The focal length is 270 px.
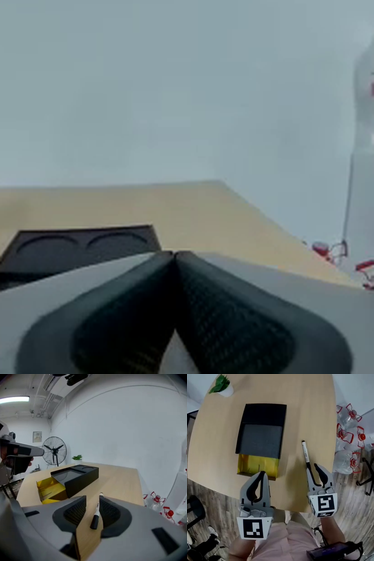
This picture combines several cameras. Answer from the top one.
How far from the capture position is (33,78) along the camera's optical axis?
0.690 m

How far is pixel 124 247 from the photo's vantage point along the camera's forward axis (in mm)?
348

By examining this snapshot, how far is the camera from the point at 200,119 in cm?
85.3

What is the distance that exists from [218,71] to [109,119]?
38.0cm

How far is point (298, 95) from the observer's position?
92.0 centimetres

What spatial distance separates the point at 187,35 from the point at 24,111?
0.561 m

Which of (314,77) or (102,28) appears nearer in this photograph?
(102,28)

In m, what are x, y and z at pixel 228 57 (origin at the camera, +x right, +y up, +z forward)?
(0.139, 0.416, 0.817)

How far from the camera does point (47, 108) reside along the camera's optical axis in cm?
72.7

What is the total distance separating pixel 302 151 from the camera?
98.5 centimetres

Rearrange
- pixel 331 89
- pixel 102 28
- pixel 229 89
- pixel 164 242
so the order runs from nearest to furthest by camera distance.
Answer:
pixel 164 242
pixel 102 28
pixel 229 89
pixel 331 89

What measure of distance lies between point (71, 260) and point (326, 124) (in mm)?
1001

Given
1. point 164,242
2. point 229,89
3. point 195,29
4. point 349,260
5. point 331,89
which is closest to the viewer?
point 164,242

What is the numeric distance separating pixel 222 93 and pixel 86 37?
466 millimetres

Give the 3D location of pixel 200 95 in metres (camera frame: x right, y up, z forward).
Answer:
(0.046, 0.287, 0.831)

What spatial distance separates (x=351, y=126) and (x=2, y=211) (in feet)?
4.021

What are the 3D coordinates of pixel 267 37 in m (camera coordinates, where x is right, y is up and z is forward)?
(0.289, 0.502, 0.831)

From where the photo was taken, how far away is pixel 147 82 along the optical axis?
2.556 ft

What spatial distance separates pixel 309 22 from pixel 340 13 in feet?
0.583

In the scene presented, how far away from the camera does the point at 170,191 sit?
804mm

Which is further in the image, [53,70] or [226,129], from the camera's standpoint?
[226,129]

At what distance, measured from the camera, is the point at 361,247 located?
1056 mm
